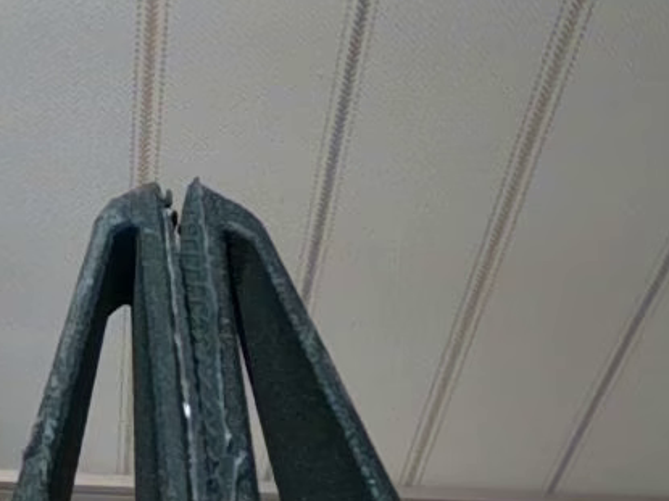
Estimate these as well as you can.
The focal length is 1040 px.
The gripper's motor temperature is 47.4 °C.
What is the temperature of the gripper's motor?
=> 47.4 °C
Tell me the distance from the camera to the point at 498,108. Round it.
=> Depth: 68 cm.
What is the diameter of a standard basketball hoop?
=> A standard basketball hoop is 18 inches (about 46 cm) in diameter.
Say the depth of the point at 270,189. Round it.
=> Depth: 70 cm.
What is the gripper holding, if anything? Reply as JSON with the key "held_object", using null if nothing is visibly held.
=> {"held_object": null}
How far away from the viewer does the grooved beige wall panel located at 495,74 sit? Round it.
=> Approximately 67 cm.
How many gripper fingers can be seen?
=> Two
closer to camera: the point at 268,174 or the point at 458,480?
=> It's the point at 268,174.
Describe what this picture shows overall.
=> A dark grey-green gripper with worn, scuffed fingers rises from the bottom left of the view. Behind it is a pale, textured surface crossed by several long patterned stripes in brown and grey tones. A narrow ledge or edge runs along the bottom of that surface.
